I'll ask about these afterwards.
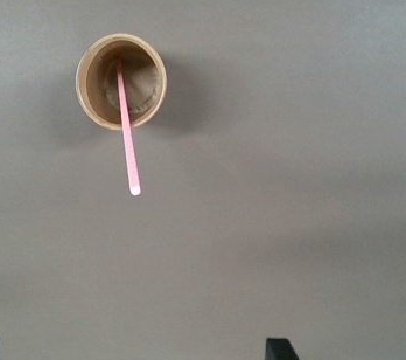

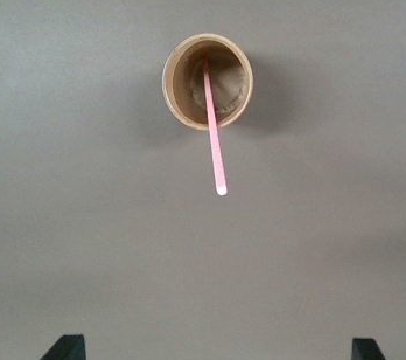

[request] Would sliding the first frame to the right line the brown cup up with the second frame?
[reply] Yes.
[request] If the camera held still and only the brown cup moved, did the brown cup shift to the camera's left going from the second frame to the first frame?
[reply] Yes.
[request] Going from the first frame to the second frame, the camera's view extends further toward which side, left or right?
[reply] Left.
